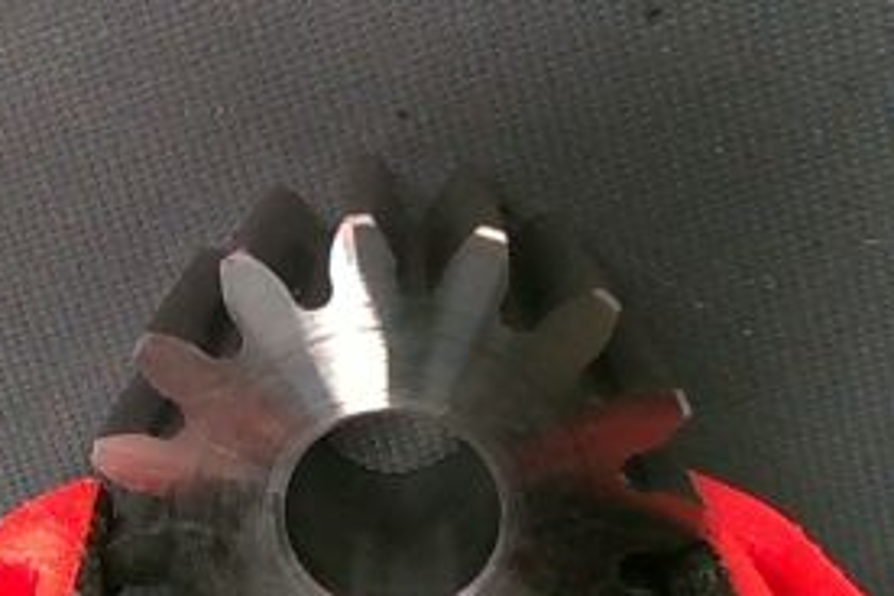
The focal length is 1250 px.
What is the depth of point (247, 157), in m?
0.11
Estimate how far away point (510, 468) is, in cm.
8.4
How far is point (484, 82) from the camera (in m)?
0.10
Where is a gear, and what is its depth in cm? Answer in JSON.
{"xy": [380, 448], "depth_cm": 9.9}
